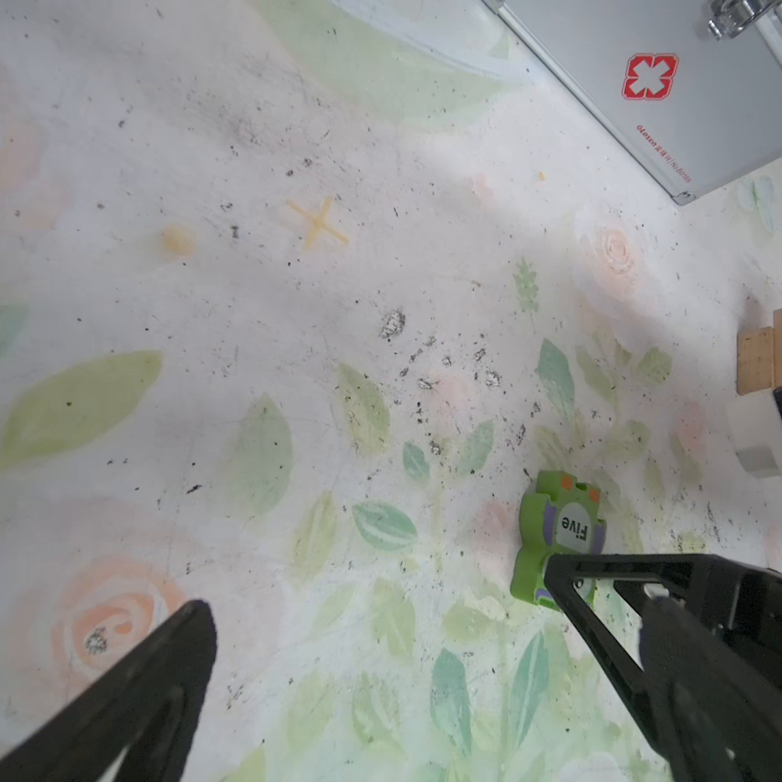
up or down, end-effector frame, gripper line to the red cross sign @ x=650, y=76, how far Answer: up 5.0in
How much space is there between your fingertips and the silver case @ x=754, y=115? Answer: about 16.0in
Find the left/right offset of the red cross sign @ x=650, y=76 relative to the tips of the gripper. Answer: right 6.5in
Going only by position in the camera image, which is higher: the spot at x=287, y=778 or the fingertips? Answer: the fingertips
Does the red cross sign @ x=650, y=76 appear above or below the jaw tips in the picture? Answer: above
